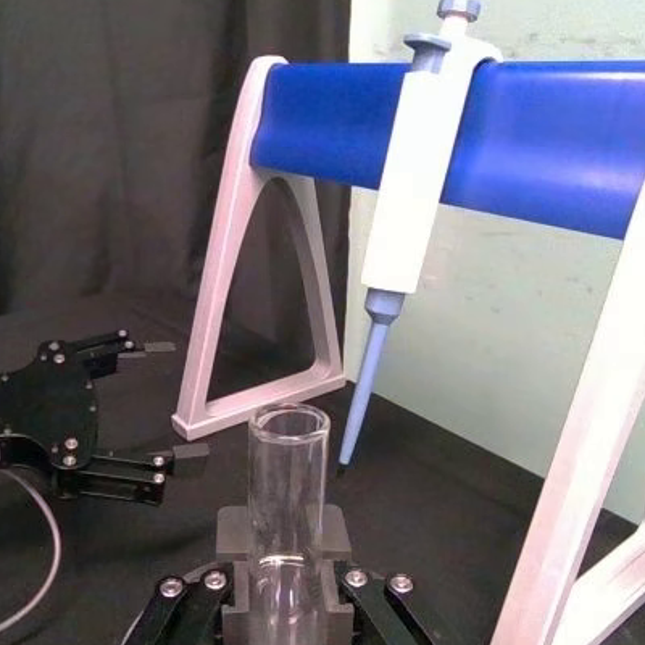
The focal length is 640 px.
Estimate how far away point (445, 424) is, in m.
0.936
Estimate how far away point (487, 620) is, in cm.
34.5
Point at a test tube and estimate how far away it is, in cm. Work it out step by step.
Position in the image: (299, 560)
Edge pixels: (250, 528), (321, 528)
Apparent size = 321 - 250 = 71 px
Real size ~ 1.6 cm
Distance = focal length * real size / apparent size = 640 * 1.6 / 71 = 14.4 cm
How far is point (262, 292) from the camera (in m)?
0.942
